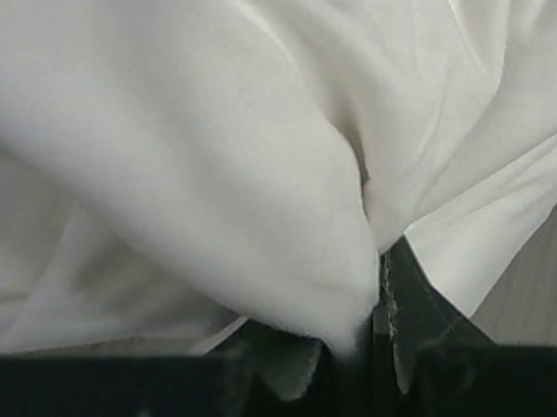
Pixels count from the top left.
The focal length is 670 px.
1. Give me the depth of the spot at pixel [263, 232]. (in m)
~0.096 meters
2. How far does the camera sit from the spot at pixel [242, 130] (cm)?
~9.5 centimeters
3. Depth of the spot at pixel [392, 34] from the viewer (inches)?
~4.2 inches
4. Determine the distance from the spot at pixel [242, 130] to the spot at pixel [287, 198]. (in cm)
~1.1 centimeters
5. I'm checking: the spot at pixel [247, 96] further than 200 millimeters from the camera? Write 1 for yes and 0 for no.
0
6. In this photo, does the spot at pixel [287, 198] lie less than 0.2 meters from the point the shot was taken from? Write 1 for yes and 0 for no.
1
